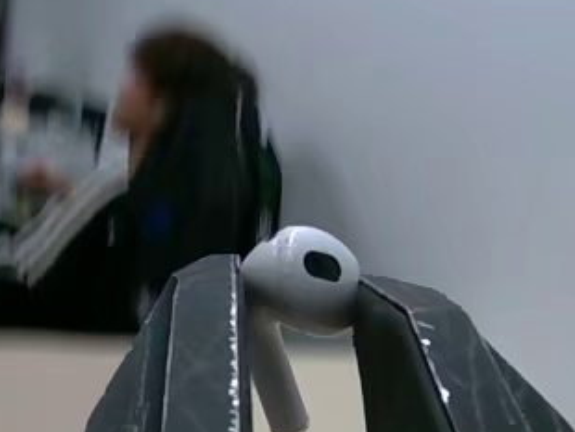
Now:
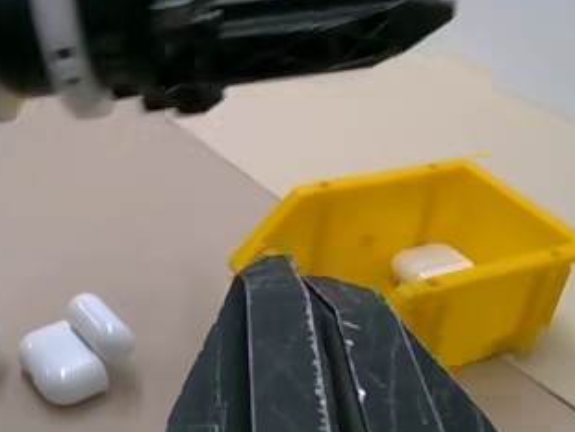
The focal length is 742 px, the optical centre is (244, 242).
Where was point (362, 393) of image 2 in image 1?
on the gripper
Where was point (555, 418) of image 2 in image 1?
out of view
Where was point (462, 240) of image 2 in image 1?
out of view
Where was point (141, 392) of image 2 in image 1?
out of view
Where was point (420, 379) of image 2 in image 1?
on the gripper
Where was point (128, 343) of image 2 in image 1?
out of view
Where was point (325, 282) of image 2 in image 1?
on the gripper
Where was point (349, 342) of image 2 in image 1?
on the gripper
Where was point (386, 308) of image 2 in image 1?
on the gripper
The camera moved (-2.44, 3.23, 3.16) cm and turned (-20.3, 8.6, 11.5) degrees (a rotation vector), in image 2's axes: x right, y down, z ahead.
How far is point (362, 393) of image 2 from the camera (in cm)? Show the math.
In image 1: it moves with the camera, so can't triangulate
Estimated depth ≈ 6.7 cm
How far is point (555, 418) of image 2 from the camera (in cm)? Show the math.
In image 1: out of view, so can't triangulate
Estimated depth ≈ 39.0 cm
